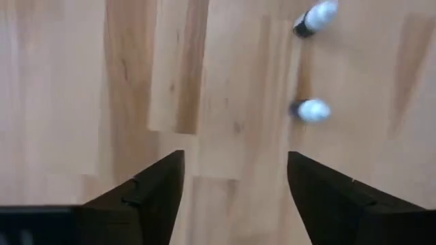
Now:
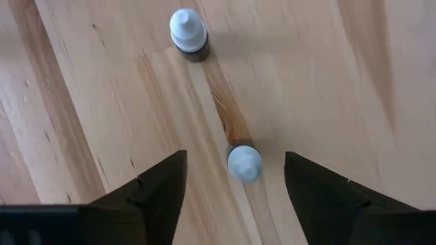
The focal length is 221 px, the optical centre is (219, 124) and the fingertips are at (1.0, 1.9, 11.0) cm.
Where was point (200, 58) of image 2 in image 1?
[305, 35]
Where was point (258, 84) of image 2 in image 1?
[330, 73]
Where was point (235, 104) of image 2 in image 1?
[310, 79]
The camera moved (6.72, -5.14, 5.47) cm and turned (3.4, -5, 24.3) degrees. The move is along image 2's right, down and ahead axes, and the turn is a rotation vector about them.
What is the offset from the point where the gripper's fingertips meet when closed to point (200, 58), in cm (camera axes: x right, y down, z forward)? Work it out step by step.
Match in image 1: (305, 35)
Lens distortion: small
Without the rotation = (305, 35) rotated by (-3.4, 5, -24.3) degrees = (282, 16)
Disparity in x = 282 − 200 = 82 px
Pixels from centre = 282 − 219 = 63 px
Depth = (focal length × move right − pixels from centre × move ahead) ÷ disparity = (221 × 6.72 − 63 × 5.47) ÷ 82 = (1485.12 − 344.61) ÷ 82 = 1140.51 ÷ 82 = 13.9 cm
Right of the camera = (x − centre x) × depth ÷ focal length = (200 − 219) × 13.9 ÷ 221 = -1.2 cm
Down from the camera = (y − centre y) × depth ÷ focal length = (58 − 124) × 13.9 ÷ 221 = -4.2 cm
Offset = (right, down, depth) − fingertips = (-1.2, -4.2, 13.9) − (1.0, 1.9, 11.0) = (-2.2, -6.1, 2.9) cm
Between the fingers? no
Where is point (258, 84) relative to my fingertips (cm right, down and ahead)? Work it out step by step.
Match in image 1: (330, 73)
Lens distortion: small
Without the rotation = (330, 73) rotated by (-3.4, 5, -24.3) degrees = (323, 38)
Disparity in x = 323 − 258 = 65 px
Pixels from centre = 323 − 219 = 104 px
Depth = (focal length × move right − pixels from centre × move ahead) ÷ disparity = (221 × 6.72 − 104 × 5.47) ÷ 65 = (1485.12 − 568.88) ÷ 65 = 916.24 ÷ 65 = 14.1 cm
Right of the camera = (x − centre x) × depth ÷ focal length = (258 − 219) × 14.1 ÷ 221 = 2.5 cm
Down from the camera = (y − centre y) × depth ÷ focal length = (84 − 124) × 14.1 ÷ 221 = -2.6 cm
Offset = (right, down, depth) − fingertips = (2.5, -2.6, 14.1) − (1.0, 1.9, 11.0) = (1.5, -4.5, 3.1) cm
Between the fingers? no
